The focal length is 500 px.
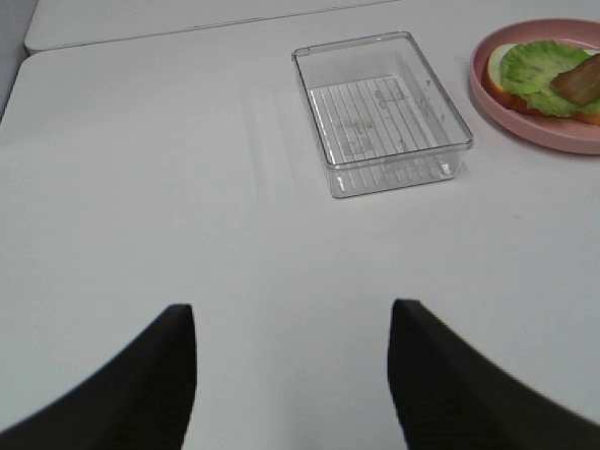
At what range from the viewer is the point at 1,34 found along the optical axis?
62.3cm

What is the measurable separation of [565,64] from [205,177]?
15.62 inches

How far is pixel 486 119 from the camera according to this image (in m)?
0.532

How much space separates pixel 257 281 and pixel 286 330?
5.1 centimetres

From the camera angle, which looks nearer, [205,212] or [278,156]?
[205,212]

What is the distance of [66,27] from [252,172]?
0.408m

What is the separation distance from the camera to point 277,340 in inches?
15.18

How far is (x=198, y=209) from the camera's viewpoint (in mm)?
474

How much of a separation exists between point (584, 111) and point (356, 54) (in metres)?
0.237

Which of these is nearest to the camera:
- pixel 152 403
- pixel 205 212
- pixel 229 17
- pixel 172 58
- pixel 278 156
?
pixel 152 403

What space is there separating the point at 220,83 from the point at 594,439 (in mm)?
581

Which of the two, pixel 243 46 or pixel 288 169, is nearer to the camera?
pixel 288 169

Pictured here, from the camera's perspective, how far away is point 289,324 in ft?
1.291

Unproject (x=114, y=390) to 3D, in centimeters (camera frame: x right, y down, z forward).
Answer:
(-2.9, 2.6, 8.0)

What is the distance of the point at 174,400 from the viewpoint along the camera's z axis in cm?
10.1

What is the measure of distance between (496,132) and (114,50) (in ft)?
1.596

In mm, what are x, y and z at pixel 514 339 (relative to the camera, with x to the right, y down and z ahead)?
(157, 84, 377)

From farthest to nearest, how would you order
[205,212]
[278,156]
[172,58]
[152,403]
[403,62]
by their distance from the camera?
1. [172,58]
2. [403,62]
3. [278,156]
4. [205,212]
5. [152,403]

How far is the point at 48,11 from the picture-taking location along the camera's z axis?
0.727 metres

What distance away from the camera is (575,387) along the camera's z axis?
35.4 centimetres

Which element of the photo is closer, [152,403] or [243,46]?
[152,403]

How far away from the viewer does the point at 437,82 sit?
0.494 metres

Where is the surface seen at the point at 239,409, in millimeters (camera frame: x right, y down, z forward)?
(-42, 128, 355)
